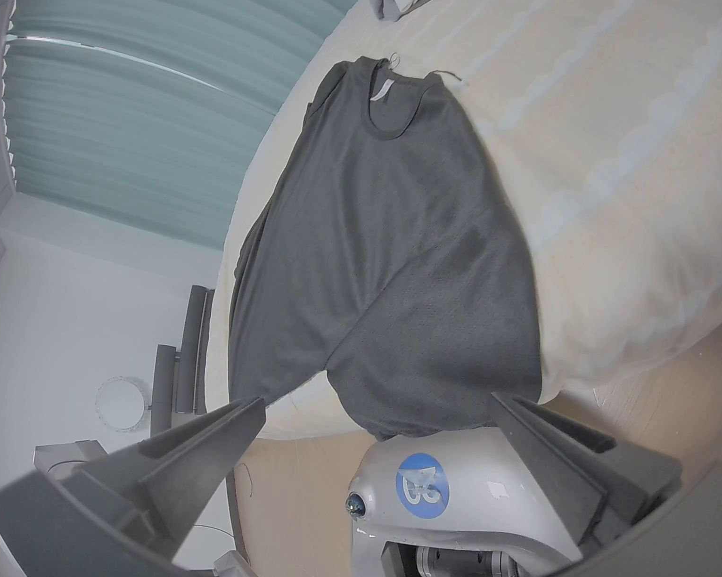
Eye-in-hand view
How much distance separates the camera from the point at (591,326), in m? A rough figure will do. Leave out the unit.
0.08
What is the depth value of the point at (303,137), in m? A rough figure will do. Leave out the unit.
0.42
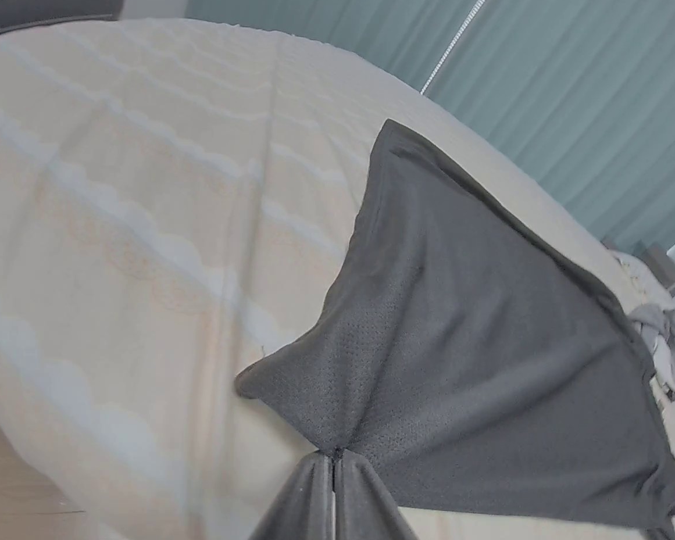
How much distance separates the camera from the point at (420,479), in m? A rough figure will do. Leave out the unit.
0.11
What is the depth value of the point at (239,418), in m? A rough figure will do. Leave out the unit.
0.10
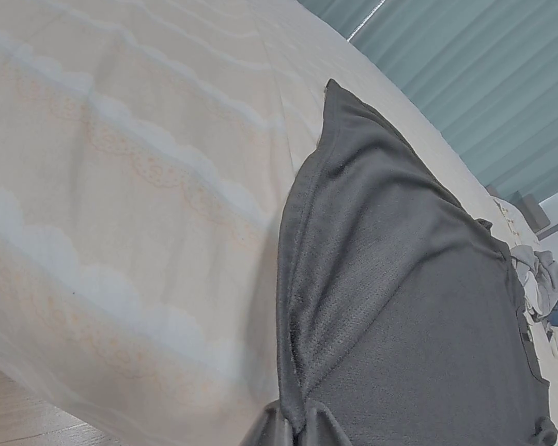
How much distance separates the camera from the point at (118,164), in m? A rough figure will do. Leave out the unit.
0.12
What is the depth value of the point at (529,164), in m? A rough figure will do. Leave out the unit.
1.41
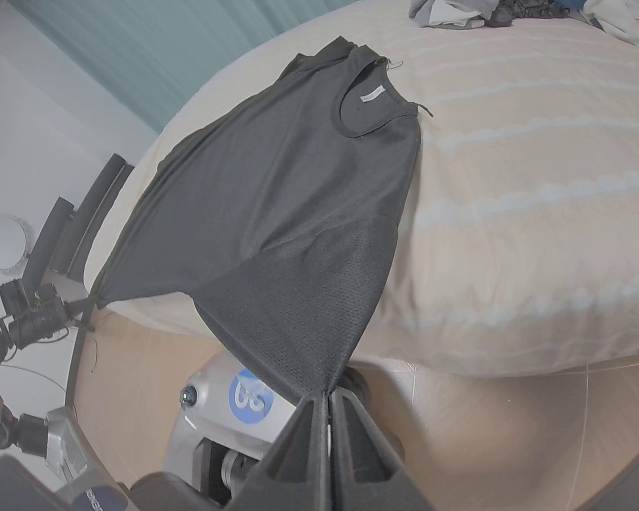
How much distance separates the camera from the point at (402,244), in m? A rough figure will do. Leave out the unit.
0.15
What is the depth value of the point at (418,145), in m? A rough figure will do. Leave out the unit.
0.18
